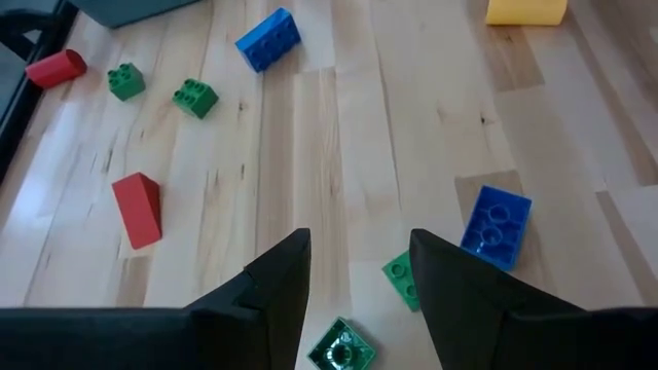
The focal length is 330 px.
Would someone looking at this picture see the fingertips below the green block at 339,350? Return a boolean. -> False
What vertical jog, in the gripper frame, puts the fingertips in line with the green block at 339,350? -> 4.4 inches down
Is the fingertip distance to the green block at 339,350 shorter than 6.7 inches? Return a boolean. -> True
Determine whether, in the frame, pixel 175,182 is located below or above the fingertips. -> Above
